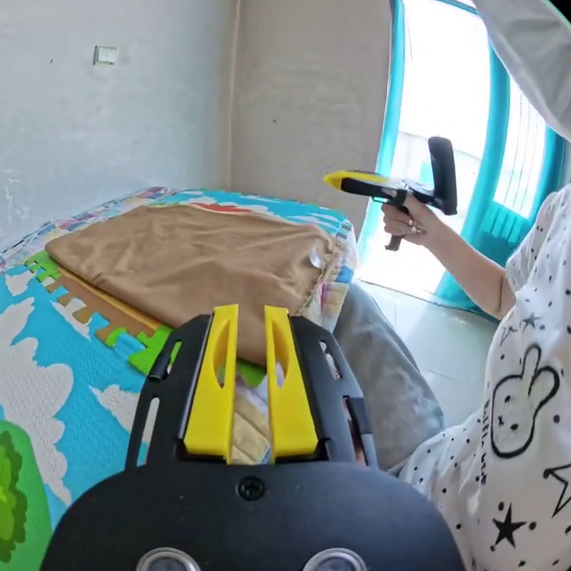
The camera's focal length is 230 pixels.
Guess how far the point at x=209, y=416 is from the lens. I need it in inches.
2.5 inches
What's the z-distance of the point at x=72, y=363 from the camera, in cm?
21.9 centimeters
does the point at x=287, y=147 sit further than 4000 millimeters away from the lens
No
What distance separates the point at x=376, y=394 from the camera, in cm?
41.6 centimeters
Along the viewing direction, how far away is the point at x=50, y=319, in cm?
27.4 centimeters
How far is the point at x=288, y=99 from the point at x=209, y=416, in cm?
212.5 centimeters
